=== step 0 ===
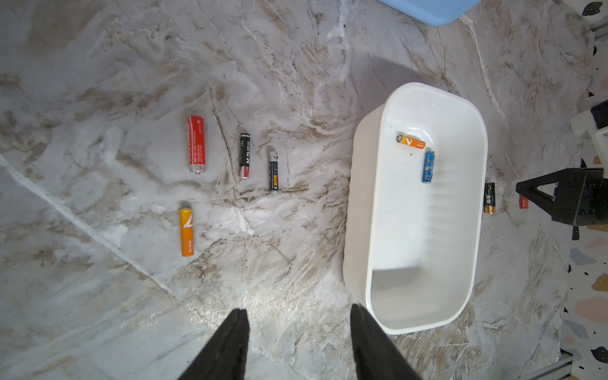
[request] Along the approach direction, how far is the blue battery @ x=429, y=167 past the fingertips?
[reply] 221 millimetres
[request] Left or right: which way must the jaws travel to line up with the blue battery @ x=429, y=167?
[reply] right
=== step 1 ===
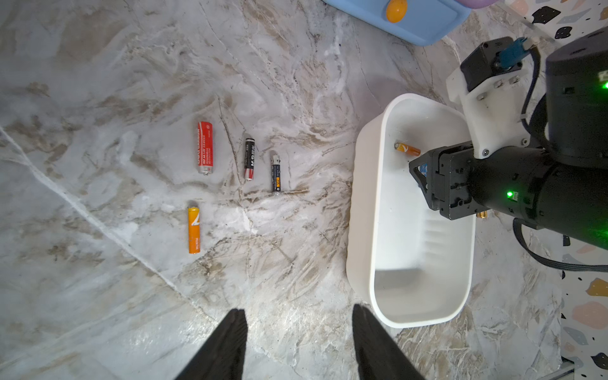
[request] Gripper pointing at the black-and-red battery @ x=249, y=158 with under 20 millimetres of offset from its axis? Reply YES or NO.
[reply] NO
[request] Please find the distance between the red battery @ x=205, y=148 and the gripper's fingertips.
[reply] 178 millimetres
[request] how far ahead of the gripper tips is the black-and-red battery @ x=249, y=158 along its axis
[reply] 161 millimetres
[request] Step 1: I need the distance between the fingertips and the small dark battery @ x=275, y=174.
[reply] 168 millimetres
